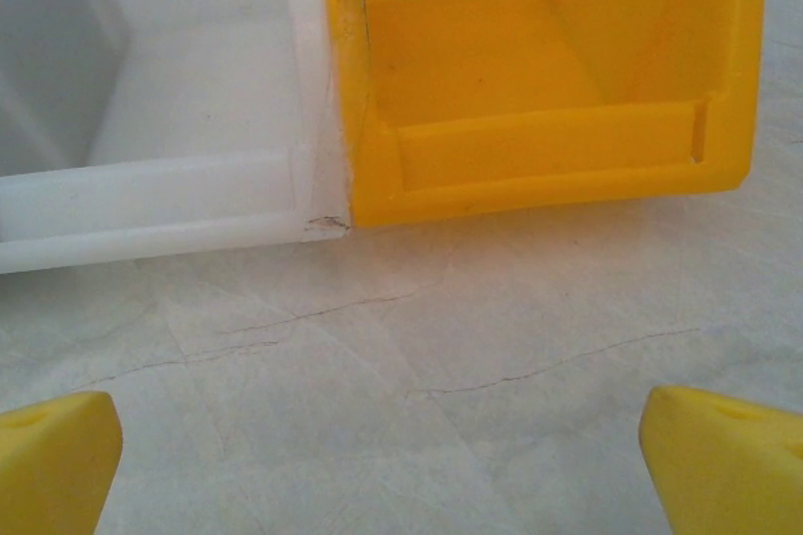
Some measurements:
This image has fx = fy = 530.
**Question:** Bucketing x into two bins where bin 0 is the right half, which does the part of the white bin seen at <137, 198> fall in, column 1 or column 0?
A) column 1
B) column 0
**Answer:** A)

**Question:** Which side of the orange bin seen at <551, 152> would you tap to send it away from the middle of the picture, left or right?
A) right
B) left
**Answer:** B)

